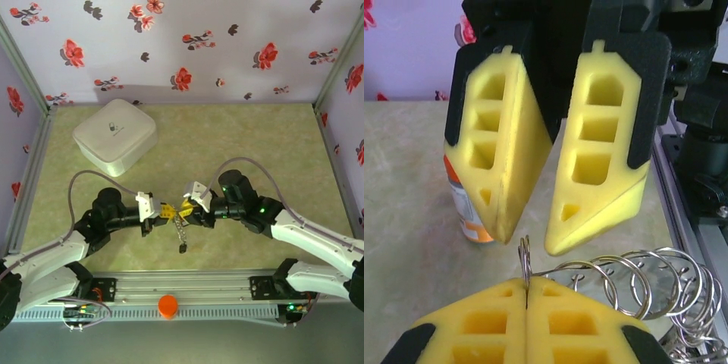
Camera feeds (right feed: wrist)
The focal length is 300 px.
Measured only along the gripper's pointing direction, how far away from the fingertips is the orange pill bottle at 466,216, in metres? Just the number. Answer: 0.188
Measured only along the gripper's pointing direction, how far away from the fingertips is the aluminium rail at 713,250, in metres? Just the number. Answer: 0.173
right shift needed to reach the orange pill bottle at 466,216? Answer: No.
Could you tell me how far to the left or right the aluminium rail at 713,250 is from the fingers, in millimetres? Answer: 197 to the right
